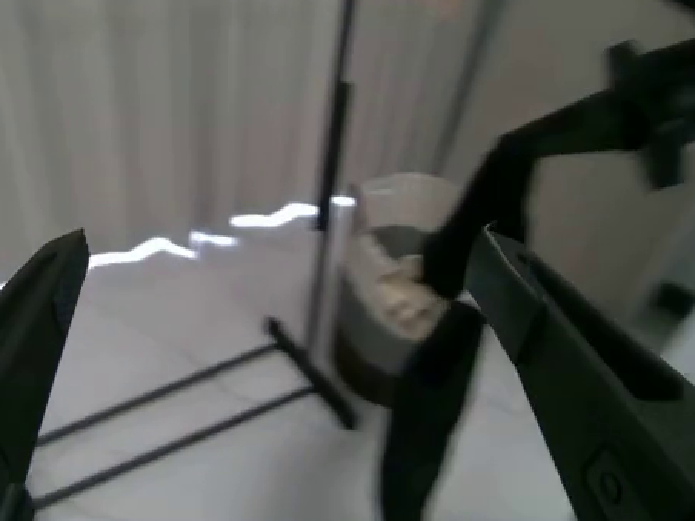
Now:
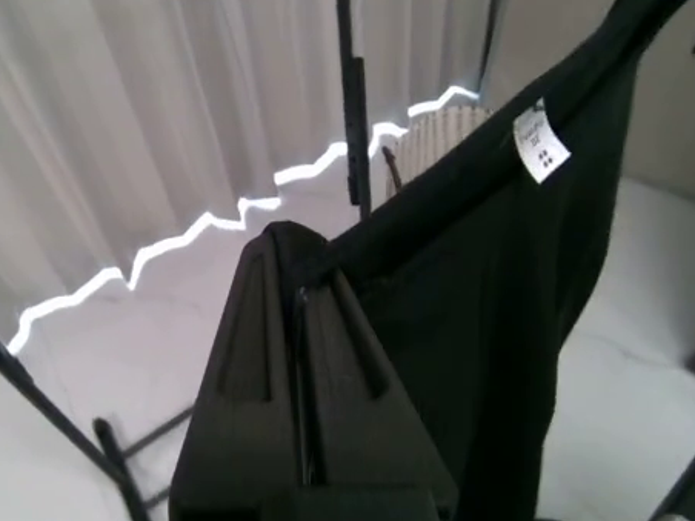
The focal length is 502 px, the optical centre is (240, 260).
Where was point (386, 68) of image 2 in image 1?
[353, 145]
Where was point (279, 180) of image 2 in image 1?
[235, 223]
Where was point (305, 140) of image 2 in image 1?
[268, 191]
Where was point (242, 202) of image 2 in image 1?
[196, 234]
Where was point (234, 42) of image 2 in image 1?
[225, 77]
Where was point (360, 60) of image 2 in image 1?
[349, 86]
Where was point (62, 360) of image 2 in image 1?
out of view
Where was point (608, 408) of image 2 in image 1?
[518, 477]
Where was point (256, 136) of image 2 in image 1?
[225, 171]
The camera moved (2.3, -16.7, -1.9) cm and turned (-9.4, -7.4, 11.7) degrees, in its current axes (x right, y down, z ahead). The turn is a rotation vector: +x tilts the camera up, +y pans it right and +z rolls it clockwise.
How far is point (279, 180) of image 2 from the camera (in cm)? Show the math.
Match in image 1: (235, 223)
Lens distortion: small
Without the rotation = (235, 223) rotated by (9.4, 7.4, -11.7) degrees = (284, 134)
Parallax in y = 134 - 180 = -46 px
Pixels from centre = 134 - 260 = -126 px
Depth = (focal length × move down - pixels from centre × move ahead) / parallax = (502 × (-16.7) - (-126) × (-1.9)) / (-46) = (-8383.4 - 239.4) / (-46) = -8622.8 / (-46) = 187.5 cm
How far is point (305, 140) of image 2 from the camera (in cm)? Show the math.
Match in image 1: (268, 191)
Lens distortion: small
Without the rotation = (268, 191) rotated by (9.4, 7.4, -11.7) degrees = (312, 92)
Parallax in y = 92 - 140 = -48 px
Pixels from centre = 92 - 260 = -168 px
Depth = (focal length × move down - pixels from centre × move ahead) / parallax = (502 × (-16.7) - (-168) × (-1.9)) / (-48) = (-8383.4 - 319.2) / (-48) = -8702.6 / (-48) = 181.3 cm
